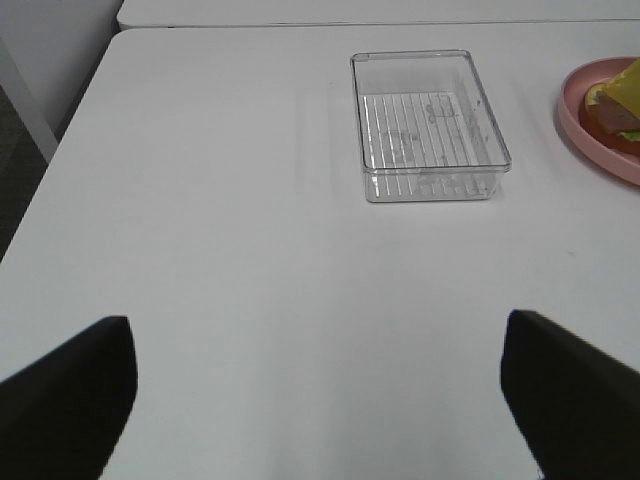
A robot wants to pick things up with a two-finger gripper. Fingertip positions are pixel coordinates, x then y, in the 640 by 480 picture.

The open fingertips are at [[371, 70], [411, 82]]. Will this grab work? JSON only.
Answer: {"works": false, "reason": "slips"}

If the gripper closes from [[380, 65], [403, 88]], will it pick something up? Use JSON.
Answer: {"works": true}

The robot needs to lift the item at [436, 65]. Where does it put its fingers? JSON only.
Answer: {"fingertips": [[449, 112], [499, 114]]}

